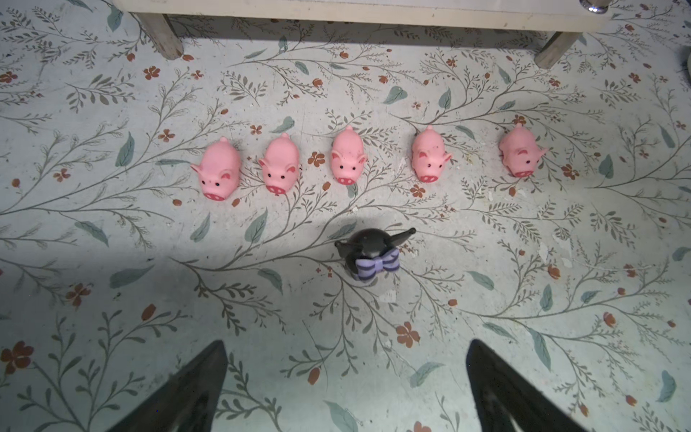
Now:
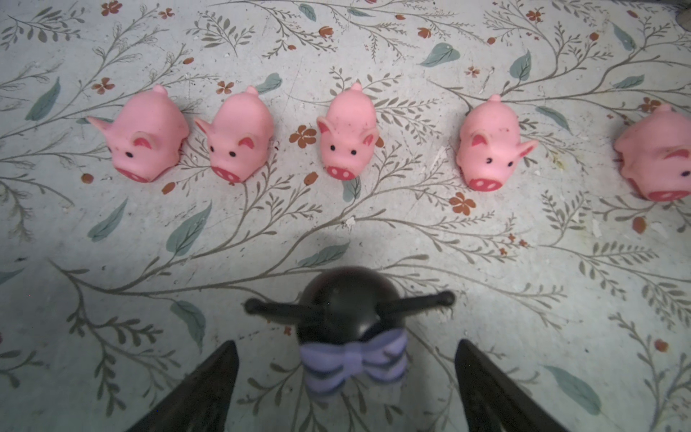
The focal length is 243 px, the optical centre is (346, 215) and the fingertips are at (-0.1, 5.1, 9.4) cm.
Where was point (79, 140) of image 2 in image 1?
[162, 177]
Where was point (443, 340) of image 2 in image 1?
[414, 266]
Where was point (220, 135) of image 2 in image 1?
[275, 167]
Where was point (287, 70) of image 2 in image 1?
[296, 113]
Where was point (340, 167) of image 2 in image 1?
[346, 178]
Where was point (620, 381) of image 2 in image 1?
[502, 272]
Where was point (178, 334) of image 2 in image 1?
[266, 287]
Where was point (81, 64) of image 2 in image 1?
[144, 120]
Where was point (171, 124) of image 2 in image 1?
[236, 161]
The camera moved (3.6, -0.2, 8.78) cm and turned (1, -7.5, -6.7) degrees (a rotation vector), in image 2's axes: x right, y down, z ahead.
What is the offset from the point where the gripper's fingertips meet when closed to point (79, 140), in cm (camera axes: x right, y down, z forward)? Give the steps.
Match in image 1: (162, 177)
Lens distortion: small
With the camera's turn undone = (162, 177) rotated by (-1, 7.5, 6.7) degrees = (213, 167)
Shift in x = 213 - 79 = 134 px
Pixels from centre = 213 - 346 = -133 px
Depth = (focal length * move right - pixels from centre * move ahead) / shift = (243 * 3.6 - (-133) * 8.78) / 134 = (874.8 - (-1167.74)) / 134 = 2042.54 / 134 = 15.2 cm
Right of the camera ~ -16.7 cm
Down from the camera ~ -4.4 cm
Offset = (right, down, depth) - fingertips = (-16.7, -4.4, 15.2) - (-0.1, 5.1, 9.4) = (-16.6, -9.5, 5.8) cm
Would the fingertips close on that exact spot? no
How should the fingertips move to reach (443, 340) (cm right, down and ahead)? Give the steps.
Match in image 1: (414, 266)
Lens distortion: small
With the camera's turn undone = (414, 266) rotated by (-1, 7.5, 6.7) degrees = (443, 283)
Shift in y = 283 - 340 = -57 px
Pixels from centre = 283 - 215 = 68 px
Depth = (focal length * move down - pixels from centre * move ahead) / shift = (243 * (-0.2) - 68 * 8.78) / (-57) = (-48.6 - 597.04) / (-57) = -645.64 / (-57) = 11.3 cm
Right of the camera ~ 4.5 cm
Down from the camera ~ 5.4 cm
Offset = (right, down, depth) - fingertips = (4.5, 5.4, 11.3) - (-0.1, 5.1, 9.4) = (4.6, 0.3, 1.9) cm
Would the fingertips close on that exact spot? maybe
